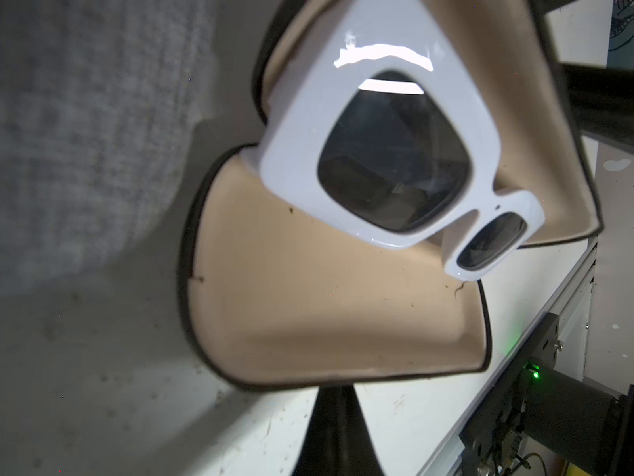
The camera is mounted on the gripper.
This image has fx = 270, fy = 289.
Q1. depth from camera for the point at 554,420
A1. 21.8cm.

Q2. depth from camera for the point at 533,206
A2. 8.1cm.

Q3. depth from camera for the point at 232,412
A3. 9.6cm.

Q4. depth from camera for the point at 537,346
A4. 26.1cm.

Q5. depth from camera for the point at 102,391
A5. 7.4cm.

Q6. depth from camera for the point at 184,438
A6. 8.8cm.

